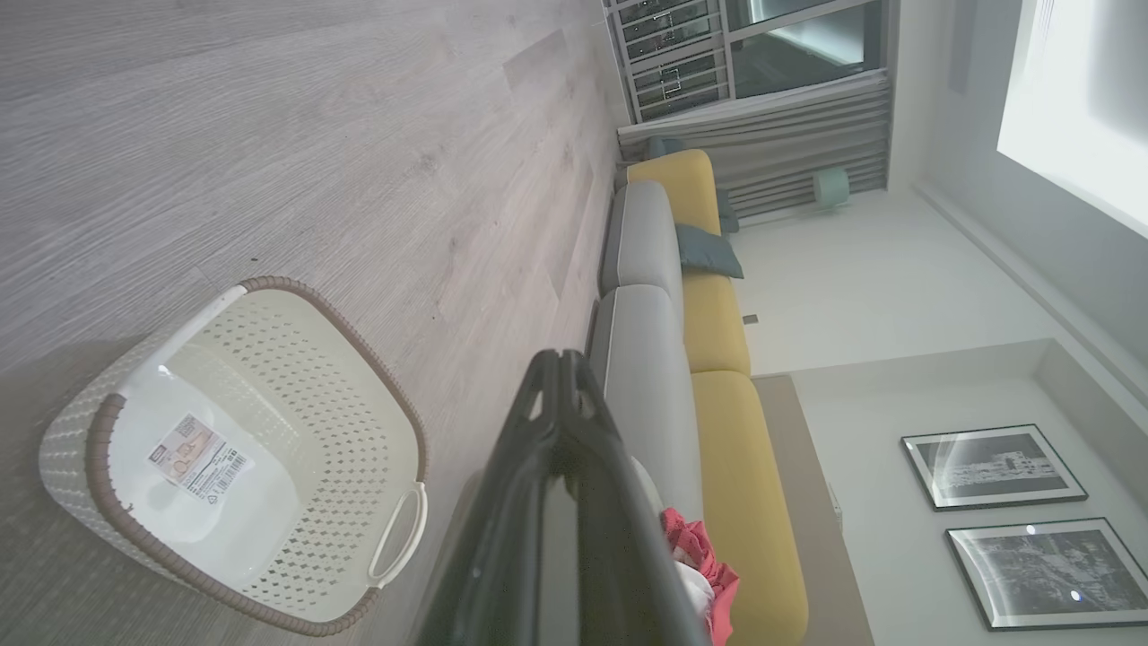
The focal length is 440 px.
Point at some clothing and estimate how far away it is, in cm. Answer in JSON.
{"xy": [695, 552], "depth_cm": 72.8}
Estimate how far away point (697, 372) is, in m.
2.41
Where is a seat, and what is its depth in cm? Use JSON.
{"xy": [641, 377], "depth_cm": 155.5}
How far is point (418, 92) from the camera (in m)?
0.94
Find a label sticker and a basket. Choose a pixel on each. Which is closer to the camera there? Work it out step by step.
Label sticker: pixel (195, 458), depth ≈ 41.8 cm
Basket: pixel (309, 387), depth ≈ 49.2 cm
Depths: 41.8 < 49.2
Closer: label sticker
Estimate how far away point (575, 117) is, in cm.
244.2
